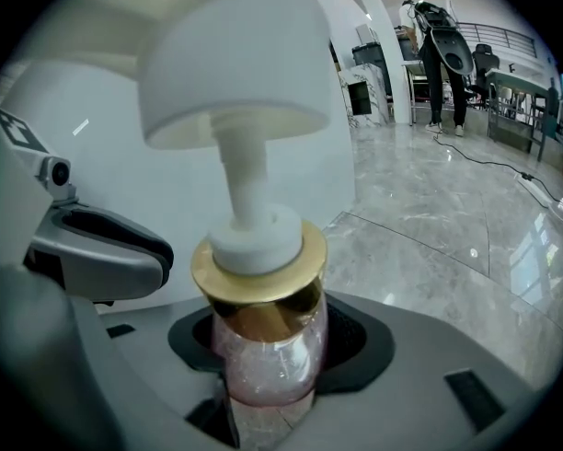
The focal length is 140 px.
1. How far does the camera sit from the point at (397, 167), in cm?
48.5 centimeters.
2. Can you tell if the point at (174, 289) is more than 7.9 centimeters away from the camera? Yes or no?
Yes.
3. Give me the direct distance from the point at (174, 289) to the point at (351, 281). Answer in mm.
314 millimeters.
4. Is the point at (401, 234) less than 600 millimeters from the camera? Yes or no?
Yes.
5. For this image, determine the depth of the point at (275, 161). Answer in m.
0.215 meters.
